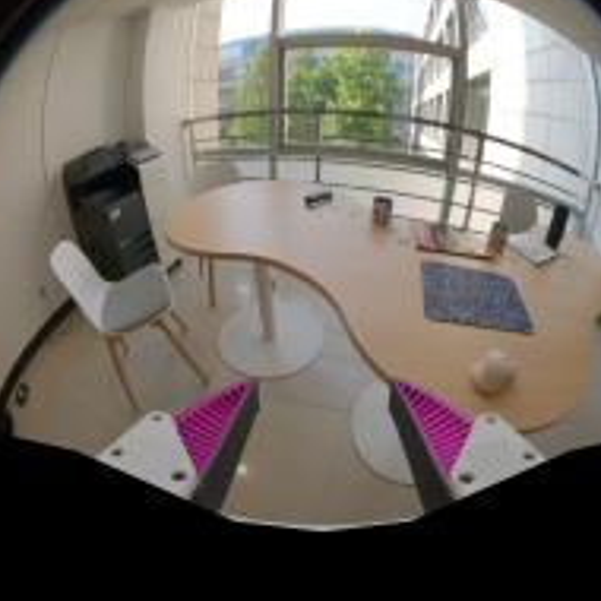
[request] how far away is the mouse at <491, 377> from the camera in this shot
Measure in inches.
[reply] Around 14.9 inches.
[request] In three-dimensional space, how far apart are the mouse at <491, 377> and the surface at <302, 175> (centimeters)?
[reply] Looks like 233.0 centimeters.
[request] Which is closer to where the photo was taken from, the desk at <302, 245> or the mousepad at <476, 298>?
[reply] Should be the mousepad.
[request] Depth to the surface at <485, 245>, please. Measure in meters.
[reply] I'd say 0.806 meters.
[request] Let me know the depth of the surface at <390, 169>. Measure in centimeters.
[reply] Around 199.1 centimeters.
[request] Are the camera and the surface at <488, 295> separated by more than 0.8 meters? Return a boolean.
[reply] False
